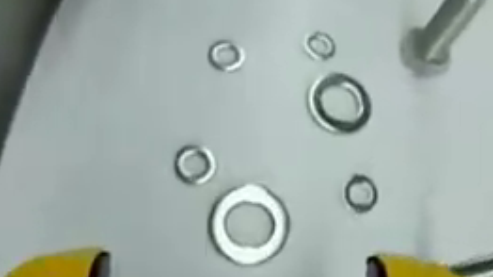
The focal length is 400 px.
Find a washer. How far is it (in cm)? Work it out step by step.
Location: (254, 196)
Opposite edges: (216, 247), (281, 204)
Size in the image = √((281 − 216)² + (247 − 204)²) = 78 px
Physical size ≈ 3.5 cm
Distance = focal length × physical size ÷ size in the image = 400 × 3.5 ÷ 78 = 17.9 cm
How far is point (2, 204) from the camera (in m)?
0.17
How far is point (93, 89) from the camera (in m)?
0.20
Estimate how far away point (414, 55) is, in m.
0.23
